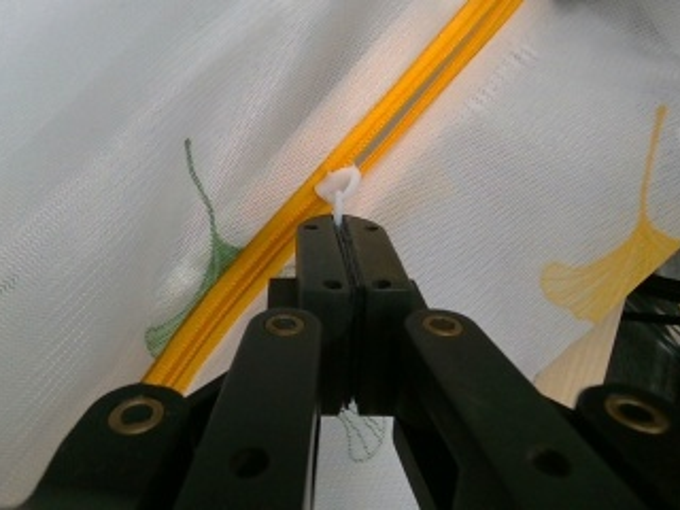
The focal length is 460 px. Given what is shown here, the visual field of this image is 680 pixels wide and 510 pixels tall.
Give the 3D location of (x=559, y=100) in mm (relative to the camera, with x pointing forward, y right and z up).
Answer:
(183, 84, 59)

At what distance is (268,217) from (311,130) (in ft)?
0.107

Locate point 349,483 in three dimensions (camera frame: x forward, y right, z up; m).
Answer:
(0.128, 0.002, -0.063)

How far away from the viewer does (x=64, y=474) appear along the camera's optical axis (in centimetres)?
4.8

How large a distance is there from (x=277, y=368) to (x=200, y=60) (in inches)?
4.12

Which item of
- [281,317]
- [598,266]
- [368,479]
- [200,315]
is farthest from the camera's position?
[598,266]

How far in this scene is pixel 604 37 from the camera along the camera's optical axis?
195 millimetres

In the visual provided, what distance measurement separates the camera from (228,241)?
0.388 feet

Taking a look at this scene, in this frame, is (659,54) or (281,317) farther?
(659,54)

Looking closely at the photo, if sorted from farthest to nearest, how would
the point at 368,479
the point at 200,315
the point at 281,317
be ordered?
the point at 368,479, the point at 200,315, the point at 281,317

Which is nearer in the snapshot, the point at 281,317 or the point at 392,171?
the point at 281,317

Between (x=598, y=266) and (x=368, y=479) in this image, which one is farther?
(x=598, y=266)

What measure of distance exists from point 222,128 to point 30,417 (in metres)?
0.083

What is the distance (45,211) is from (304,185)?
0.229ft

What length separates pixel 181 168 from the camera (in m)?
0.116

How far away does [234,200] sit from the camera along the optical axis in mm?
122

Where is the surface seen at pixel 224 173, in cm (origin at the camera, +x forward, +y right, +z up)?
(12.2, -3.1, 2.2)

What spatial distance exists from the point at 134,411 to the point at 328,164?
0.313 feet

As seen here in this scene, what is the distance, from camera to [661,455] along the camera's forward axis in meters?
0.055

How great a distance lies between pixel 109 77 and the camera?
0.438 feet

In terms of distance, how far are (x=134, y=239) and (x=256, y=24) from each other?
0.083 m

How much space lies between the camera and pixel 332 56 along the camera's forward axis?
150 millimetres

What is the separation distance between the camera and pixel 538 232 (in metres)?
0.167
